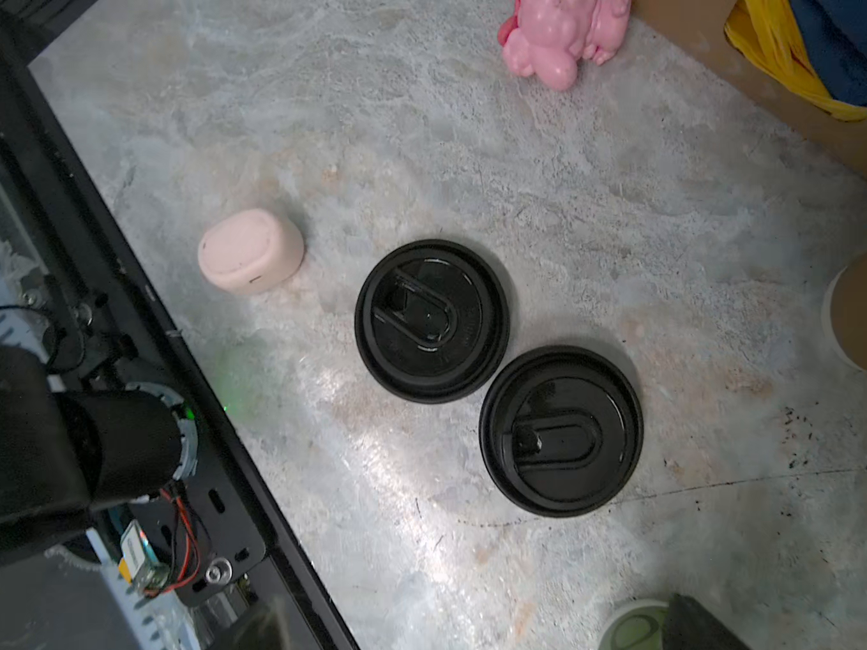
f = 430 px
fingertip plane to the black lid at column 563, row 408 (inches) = 5.4
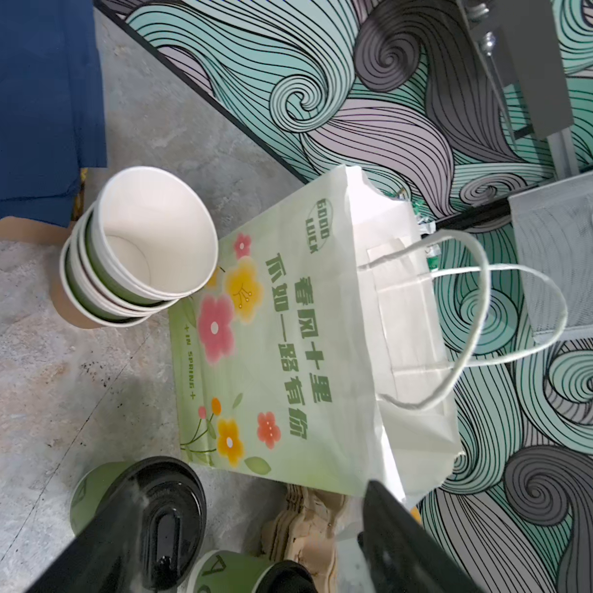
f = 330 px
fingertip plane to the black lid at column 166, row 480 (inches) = 4.1
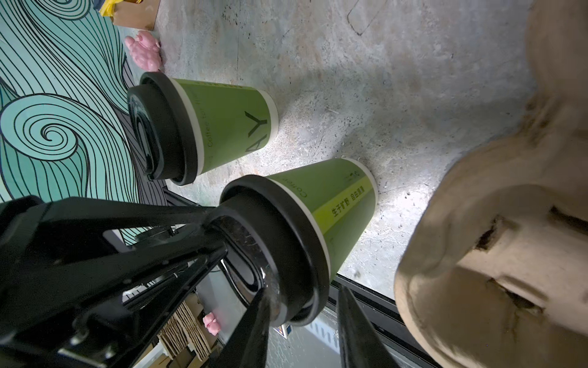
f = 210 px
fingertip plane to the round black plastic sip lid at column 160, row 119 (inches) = 3.6
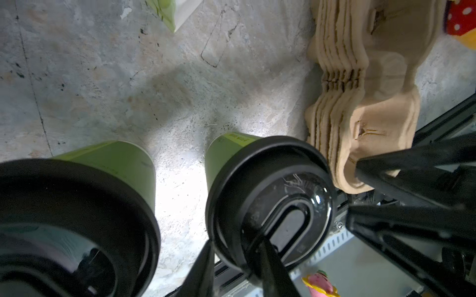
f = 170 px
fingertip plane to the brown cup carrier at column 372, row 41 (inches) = 5.8
